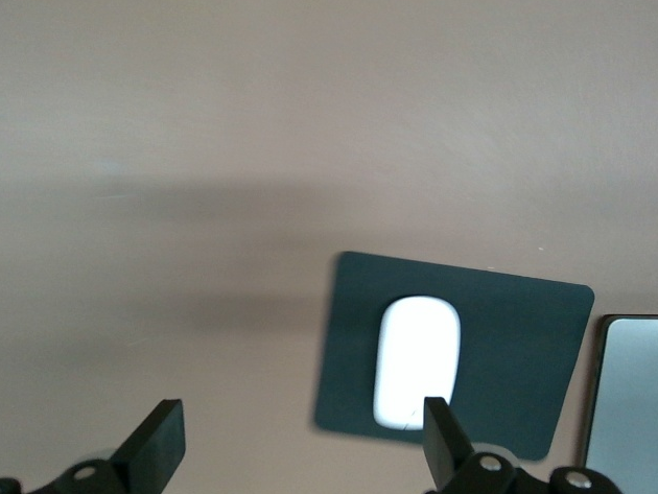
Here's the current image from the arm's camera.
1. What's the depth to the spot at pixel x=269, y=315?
0.326 m
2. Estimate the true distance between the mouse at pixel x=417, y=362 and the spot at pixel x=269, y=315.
0.121 m
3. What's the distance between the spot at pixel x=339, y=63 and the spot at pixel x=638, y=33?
0.205 m
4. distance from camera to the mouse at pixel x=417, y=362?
0.309 m
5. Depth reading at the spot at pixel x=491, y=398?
0.335 m
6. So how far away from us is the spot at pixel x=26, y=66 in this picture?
0.292 m
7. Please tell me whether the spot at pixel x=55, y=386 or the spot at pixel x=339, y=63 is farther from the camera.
the spot at pixel x=55, y=386
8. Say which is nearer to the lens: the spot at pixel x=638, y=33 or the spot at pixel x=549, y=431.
the spot at pixel x=638, y=33
